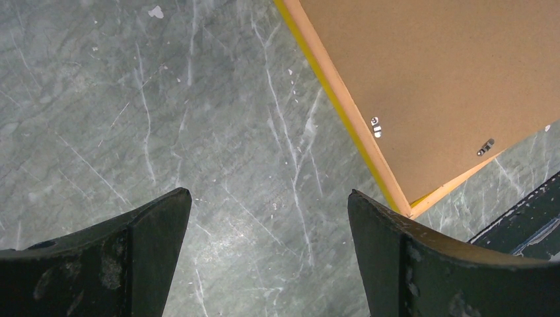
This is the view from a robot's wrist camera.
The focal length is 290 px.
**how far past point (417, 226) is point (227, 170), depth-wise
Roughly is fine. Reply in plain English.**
Around 20 centimetres deeper.

